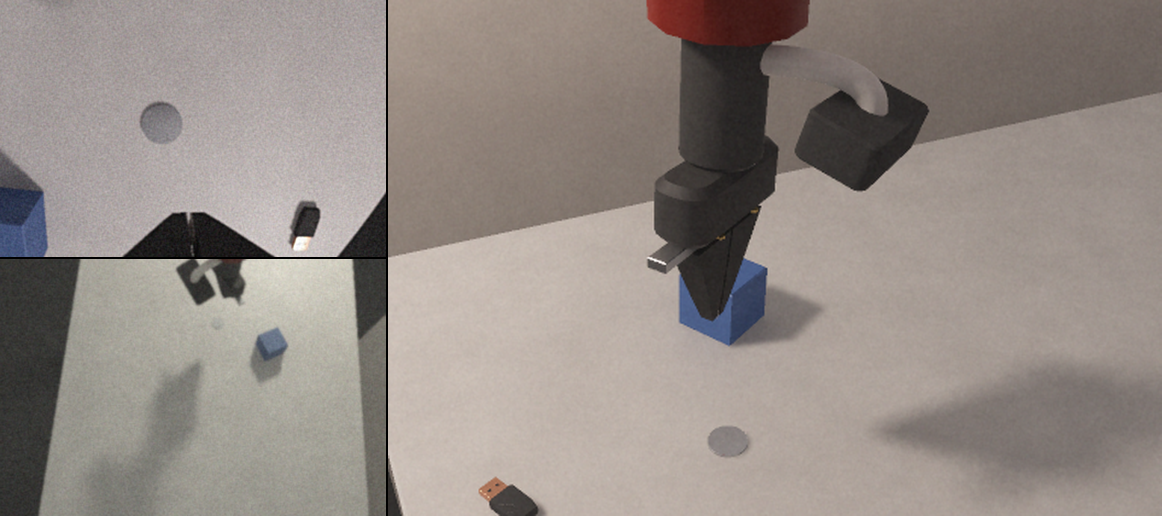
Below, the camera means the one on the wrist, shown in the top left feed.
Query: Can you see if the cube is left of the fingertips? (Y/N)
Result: Y.
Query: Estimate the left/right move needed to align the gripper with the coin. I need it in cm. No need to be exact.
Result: The left/right displacement of the coin relative to the tool tip is 1 centimetre left.
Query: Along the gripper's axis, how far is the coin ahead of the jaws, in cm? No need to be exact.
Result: For the fingertips to be even with the coin, the arm must advance 10 centimetres.
